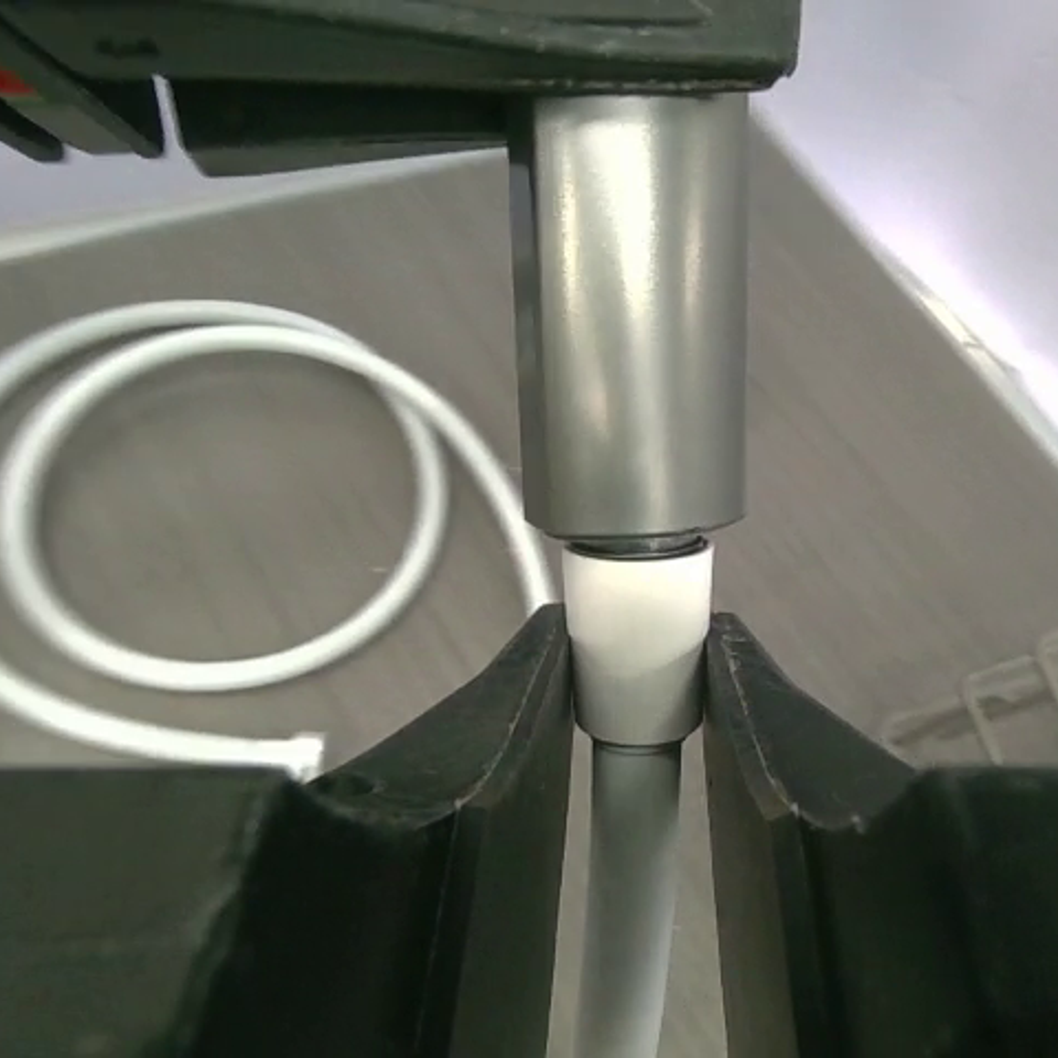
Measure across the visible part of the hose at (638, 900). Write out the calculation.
Real span ≈ 1.3 cm
Edges: (587, 897), (672, 903)
Span in the image = sqrt((672 - 587)^2 + (903 - 897)^2) = 85 px
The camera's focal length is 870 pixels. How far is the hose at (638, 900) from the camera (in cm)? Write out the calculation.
Distance = focal length * real span / span in the image = 870 * 1.3 / 85 = 13.3 cm
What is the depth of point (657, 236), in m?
0.105
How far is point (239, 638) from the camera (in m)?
0.424
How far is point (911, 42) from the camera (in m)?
0.678
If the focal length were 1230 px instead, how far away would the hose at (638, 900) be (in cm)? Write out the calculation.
Distance = focal length * real span / span in the image = 1230 * 1.3 / 85 = 18.8 cm
